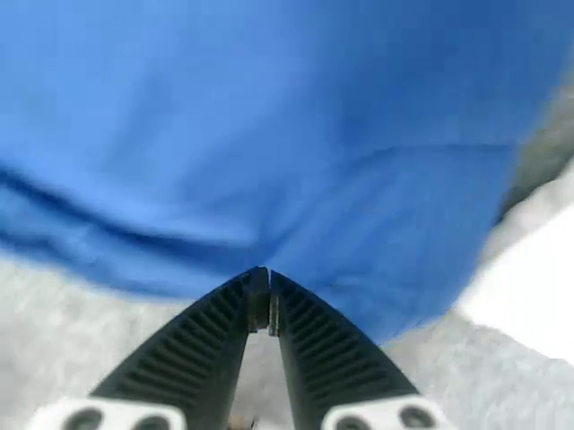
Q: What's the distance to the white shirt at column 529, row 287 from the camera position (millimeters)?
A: Depth: 154 mm.
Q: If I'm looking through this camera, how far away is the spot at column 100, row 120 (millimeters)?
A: 149 mm from the camera.
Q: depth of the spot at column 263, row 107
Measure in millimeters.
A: 143 mm or so.
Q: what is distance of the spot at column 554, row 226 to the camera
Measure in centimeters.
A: Depth: 14.1 cm.
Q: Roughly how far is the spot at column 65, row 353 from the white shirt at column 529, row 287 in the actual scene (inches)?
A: ~9.3 in
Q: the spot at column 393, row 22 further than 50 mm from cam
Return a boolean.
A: True
